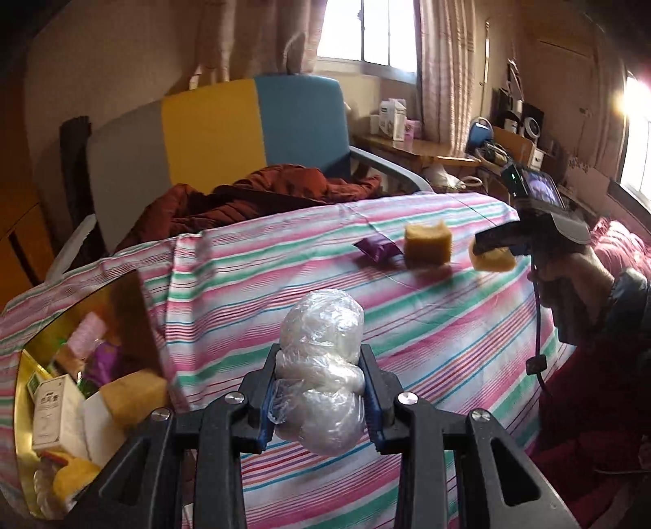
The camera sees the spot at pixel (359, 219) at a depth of 46.8 centimeters.
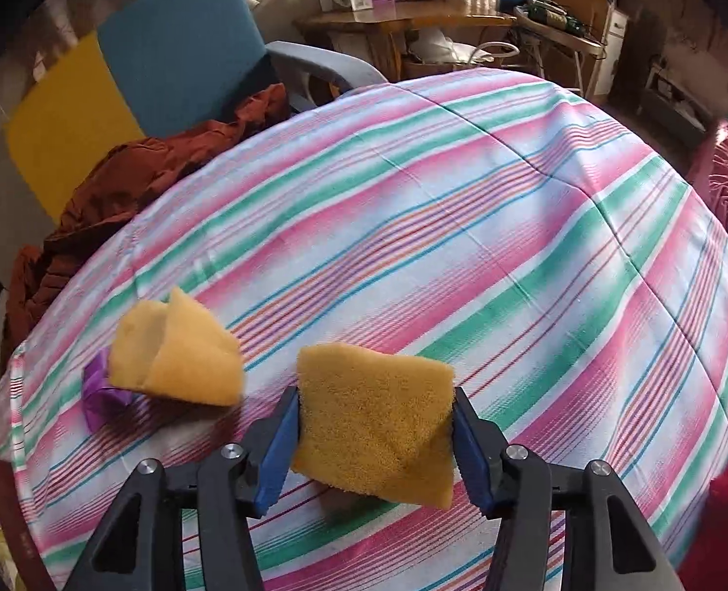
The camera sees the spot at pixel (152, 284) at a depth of 20.2 centimeters.
